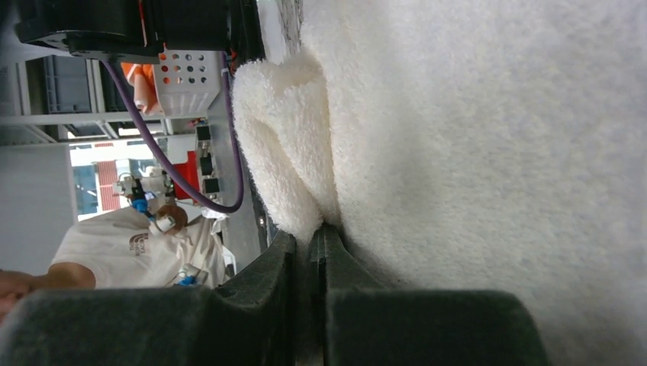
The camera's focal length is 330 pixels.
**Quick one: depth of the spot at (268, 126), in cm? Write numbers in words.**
thirteen centimetres

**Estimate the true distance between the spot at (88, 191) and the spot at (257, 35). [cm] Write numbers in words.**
two hundred forty-eight centimetres

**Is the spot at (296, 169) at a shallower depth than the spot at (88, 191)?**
yep

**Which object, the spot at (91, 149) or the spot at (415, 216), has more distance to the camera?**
the spot at (91, 149)

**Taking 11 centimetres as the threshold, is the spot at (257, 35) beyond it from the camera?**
yep

